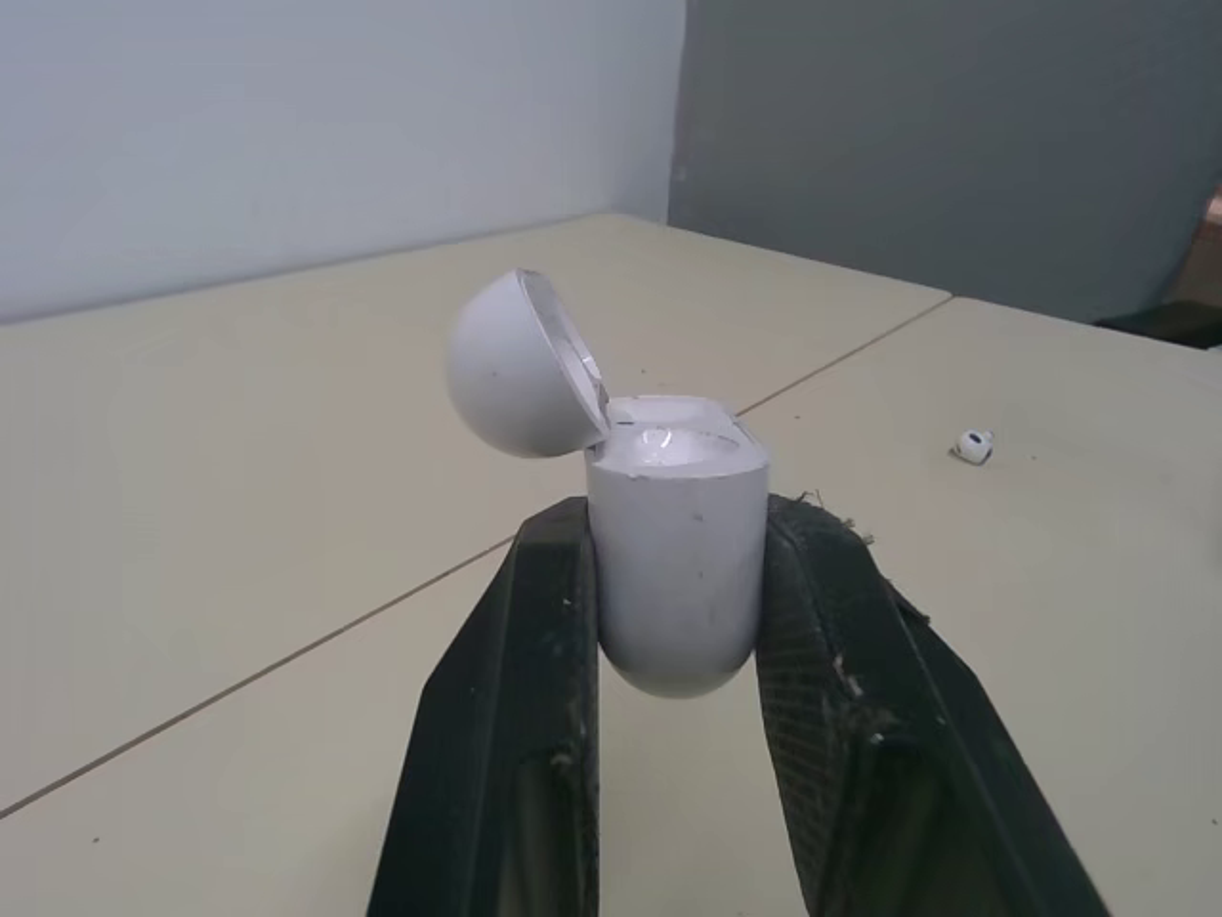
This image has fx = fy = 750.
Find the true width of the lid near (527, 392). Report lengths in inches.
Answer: 0.6 inches.
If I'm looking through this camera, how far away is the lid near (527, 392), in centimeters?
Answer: 7.7 centimeters.
